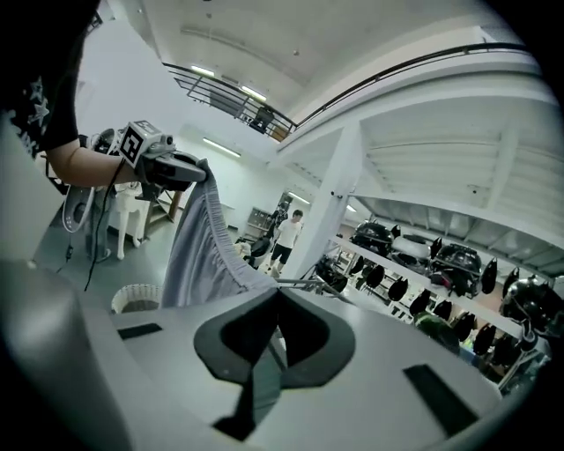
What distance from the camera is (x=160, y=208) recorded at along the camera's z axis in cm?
227.3

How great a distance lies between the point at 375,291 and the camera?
4.317m

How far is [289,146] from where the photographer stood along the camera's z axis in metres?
2.606

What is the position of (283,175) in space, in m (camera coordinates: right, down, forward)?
(-0.027, -1.618, 4.588)

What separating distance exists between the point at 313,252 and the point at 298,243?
18.4 cm

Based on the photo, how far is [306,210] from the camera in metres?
5.535

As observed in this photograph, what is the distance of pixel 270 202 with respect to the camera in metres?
4.604

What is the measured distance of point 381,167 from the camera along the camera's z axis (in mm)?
1932

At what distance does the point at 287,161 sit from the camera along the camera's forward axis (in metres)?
2.947

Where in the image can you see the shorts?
(204,250)

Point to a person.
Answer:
(284, 234)

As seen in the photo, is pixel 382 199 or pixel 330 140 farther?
pixel 330 140

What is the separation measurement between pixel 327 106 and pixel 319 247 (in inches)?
112.42

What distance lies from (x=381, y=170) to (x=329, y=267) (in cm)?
215.2

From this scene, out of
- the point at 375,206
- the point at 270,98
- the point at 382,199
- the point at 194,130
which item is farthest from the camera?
the point at 270,98

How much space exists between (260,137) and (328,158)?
174.8 centimetres

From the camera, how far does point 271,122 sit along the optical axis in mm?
3072

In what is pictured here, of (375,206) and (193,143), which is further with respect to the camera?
(193,143)

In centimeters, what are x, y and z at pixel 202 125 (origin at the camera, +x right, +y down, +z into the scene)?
(-212.3, -248.4, 268.1)
